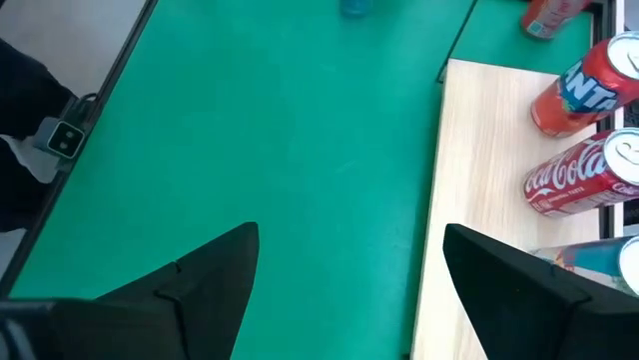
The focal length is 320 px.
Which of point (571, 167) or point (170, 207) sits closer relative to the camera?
point (571, 167)

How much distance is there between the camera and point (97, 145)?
0.472m

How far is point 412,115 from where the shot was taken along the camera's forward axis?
479 mm

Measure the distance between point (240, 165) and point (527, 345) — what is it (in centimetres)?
42.8

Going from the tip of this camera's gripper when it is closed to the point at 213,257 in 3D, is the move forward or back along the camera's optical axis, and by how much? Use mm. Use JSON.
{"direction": "back", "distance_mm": 32}

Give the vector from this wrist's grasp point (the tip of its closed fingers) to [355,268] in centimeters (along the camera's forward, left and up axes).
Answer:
(30.7, -3.2, -9.3)

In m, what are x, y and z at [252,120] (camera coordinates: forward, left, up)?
(0.482, 0.106, 0.091)

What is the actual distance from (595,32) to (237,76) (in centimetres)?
57.1

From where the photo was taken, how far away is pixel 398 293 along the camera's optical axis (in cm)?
40.7

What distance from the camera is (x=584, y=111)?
348 millimetres

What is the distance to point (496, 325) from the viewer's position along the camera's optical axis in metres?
0.079

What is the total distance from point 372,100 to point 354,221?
0.611 ft

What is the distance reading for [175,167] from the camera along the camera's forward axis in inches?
18.14

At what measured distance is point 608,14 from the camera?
0.496m

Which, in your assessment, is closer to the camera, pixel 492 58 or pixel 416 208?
pixel 416 208

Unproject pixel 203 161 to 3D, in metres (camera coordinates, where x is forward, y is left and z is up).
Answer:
(0.463, 0.173, 0.029)

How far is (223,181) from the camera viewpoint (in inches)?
17.88

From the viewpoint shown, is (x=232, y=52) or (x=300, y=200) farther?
(x=232, y=52)

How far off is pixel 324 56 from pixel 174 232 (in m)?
0.345

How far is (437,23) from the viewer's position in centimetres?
52.5

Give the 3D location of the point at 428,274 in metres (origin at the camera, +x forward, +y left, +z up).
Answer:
(0.370, -0.121, -0.106)

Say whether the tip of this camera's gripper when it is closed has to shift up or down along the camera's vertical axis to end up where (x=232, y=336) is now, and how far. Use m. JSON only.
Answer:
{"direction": "down", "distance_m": 0.022}

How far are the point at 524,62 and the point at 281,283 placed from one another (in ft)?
1.616

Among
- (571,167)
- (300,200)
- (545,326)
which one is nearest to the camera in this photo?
(545,326)

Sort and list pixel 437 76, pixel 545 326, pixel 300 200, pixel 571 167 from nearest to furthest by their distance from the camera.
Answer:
pixel 545 326 → pixel 571 167 → pixel 300 200 → pixel 437 76

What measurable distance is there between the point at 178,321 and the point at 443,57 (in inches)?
21.44

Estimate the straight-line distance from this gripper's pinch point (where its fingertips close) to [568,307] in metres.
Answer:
0.061
